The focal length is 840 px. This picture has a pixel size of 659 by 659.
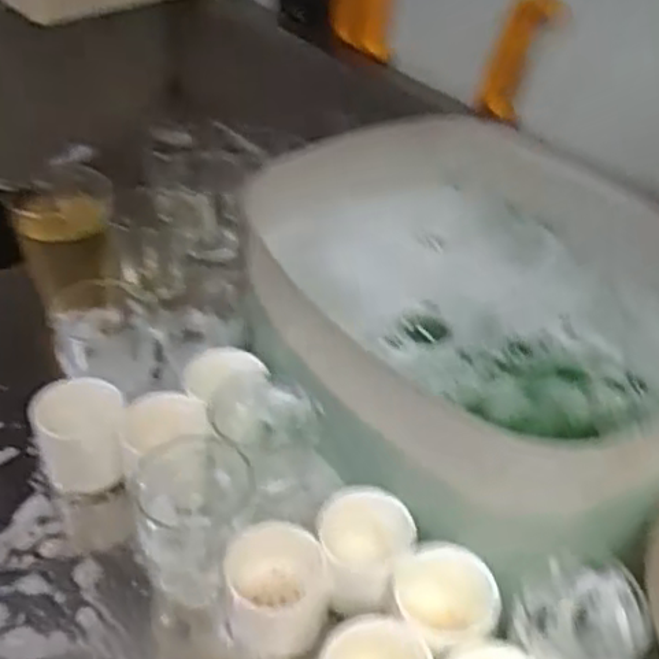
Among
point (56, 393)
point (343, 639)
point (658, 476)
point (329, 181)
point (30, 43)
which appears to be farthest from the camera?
point (30, 43)

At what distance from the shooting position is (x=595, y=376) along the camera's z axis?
0.596m

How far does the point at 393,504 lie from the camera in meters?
0.581

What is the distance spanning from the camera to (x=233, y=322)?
0.732 m

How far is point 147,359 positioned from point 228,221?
0.821ft

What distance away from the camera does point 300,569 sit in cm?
55.2

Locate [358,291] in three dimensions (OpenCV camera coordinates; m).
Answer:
(0.024, -0.031, 0.677)

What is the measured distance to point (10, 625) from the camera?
57.1 centimetres

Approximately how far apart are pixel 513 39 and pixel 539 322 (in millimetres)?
252

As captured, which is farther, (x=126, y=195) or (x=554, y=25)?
(x=126, y=195)

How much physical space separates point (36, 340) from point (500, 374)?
425 mm

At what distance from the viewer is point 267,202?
2.440 feet

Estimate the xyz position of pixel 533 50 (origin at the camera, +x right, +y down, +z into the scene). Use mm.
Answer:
(178, -244, 718)

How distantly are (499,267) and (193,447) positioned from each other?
0.288 metres

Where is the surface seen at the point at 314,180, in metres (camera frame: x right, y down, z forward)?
(-0.013, -0.134, 0.745)

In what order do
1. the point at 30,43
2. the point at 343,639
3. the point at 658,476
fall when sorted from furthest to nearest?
the point at 30,43 > the point at 658,476 > the point at 343,639

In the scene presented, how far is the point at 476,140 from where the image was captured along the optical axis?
747mm

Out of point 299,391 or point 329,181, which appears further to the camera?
point 329,181

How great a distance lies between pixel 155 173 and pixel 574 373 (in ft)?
1.675

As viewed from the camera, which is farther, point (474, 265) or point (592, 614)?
point (474, 265)

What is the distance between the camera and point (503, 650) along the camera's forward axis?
50.2cm

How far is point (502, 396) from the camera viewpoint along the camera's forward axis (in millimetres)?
588

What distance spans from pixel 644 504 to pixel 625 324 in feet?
0.477
